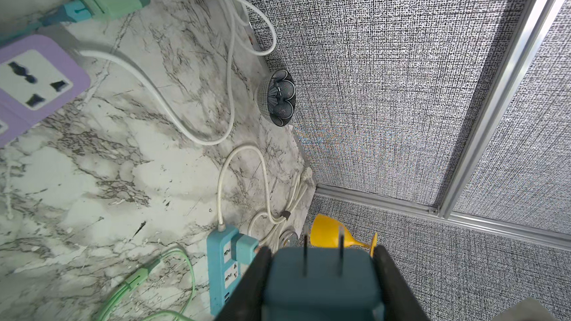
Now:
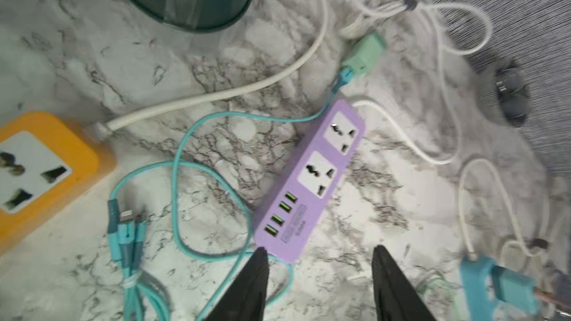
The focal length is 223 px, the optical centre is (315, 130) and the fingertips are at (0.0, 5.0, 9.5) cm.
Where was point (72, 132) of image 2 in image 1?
out of view
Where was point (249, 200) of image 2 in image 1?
out of view
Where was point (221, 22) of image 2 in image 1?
out of view
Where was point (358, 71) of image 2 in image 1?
[98, 13]
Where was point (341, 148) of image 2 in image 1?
[28, 100]
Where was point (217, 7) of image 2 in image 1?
out of view
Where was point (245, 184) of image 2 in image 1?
out of view
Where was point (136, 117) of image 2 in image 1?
out of view
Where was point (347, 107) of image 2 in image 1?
[56, 49]
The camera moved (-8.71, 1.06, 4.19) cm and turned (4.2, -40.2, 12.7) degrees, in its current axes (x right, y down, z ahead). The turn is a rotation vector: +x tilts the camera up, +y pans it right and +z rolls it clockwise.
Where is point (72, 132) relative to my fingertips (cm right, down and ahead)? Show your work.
In image 1: out of view, so can't triangulate
Depth by eye: about 14.4 cm
Right of the camera = (x - centre x) * depth / focal length = (72 - 315) * 14.4 / 223 = -15.7 cm
Down from the camera = (y - centre y) * depth / focal length = (132 - 130) * 14.4 / 223 = 0.1 cm
Offset = (right, down, depth) - fingertips = (-15.7, 0.1, 14.4) - (0.0, 5.0, 9.5) = (-15.7, -4.9, 4.9) cm
Between the fingers? no
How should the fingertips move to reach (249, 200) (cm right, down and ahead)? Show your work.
In image 1: out of view, so can't triangulate
Depth by eye: about 21.8 cm
Right of the camera: about -6.5 cm
Down from the camera: about 6.4 cm
Offset = (right, down, depth) - fingertips = (-6.5, 6.4, 21.8) - (0.0, 5.0, 9.5) = (-6.5, 1.4, 12.3) cm
Between the fingers? no
